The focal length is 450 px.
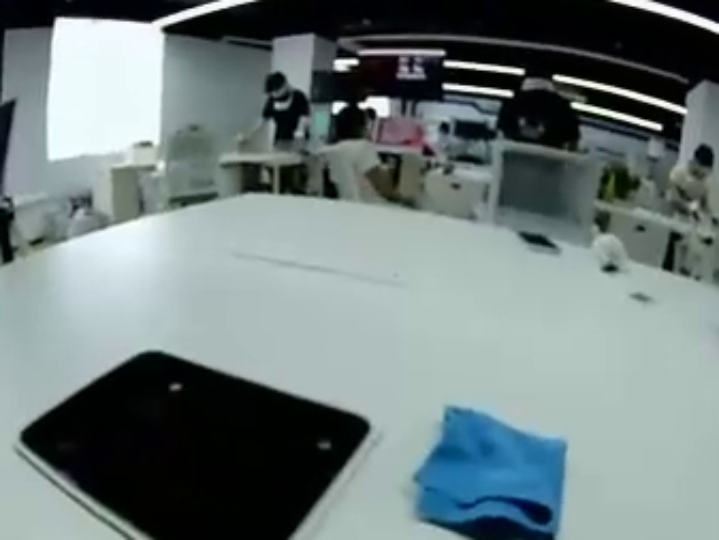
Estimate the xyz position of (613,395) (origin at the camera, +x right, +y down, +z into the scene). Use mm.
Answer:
(239, 107, 363)

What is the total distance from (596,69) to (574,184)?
5.28 m

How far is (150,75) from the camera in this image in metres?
5.22

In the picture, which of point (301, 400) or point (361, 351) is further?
point (361, 351)

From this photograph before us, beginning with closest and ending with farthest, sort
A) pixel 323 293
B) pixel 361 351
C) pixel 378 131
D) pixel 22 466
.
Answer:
1. pixel 22 466
2. pixel 361 351
3. pixel 323 293
4. pixel 378 131

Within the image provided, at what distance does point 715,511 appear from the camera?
212 millimetres

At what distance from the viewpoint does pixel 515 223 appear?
71.83 inches

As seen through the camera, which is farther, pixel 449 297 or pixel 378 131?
pixel 378 131

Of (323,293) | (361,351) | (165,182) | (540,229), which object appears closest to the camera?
(361,351)

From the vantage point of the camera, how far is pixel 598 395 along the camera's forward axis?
0.36 meters

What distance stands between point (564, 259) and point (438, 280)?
39.6 centimetres

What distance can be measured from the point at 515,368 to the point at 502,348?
3.9 cm

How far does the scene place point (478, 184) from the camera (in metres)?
2.77

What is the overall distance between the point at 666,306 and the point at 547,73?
2.02m

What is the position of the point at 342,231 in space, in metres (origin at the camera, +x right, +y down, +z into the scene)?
(-0.034, -0.078, 0.908)

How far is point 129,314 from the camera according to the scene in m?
0.47

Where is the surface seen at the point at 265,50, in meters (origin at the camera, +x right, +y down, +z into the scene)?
(-1.519, -3.747, 6.802)

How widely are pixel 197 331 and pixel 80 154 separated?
5462 millimetres

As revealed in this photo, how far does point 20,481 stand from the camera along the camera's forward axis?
0.690ft

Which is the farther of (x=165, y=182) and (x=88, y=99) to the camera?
(x=88, y=99)

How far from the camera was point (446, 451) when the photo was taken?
261mm

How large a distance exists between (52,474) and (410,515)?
0.23m

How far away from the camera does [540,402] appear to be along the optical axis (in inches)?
13.60
